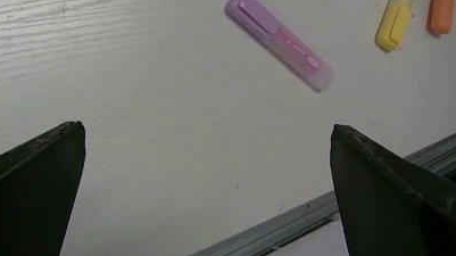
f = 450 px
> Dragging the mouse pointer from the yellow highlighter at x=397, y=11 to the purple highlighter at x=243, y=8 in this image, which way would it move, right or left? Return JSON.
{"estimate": "left"}
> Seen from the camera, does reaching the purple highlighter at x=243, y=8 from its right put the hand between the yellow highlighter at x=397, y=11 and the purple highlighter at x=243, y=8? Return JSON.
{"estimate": "yes"}
